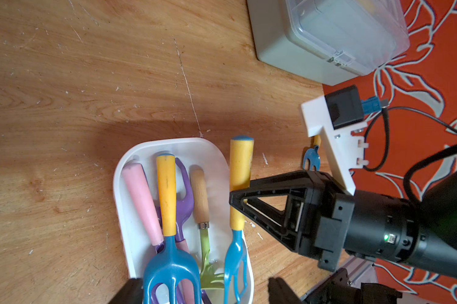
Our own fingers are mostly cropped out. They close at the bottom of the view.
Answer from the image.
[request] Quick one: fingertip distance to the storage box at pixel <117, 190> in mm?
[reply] 153
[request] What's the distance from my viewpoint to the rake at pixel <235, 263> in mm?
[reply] 257
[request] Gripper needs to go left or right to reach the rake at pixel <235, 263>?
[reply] right
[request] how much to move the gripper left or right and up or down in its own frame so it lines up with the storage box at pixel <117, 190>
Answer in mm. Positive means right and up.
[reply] -89, -26
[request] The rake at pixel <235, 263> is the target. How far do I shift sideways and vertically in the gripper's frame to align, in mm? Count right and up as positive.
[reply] 40, -125
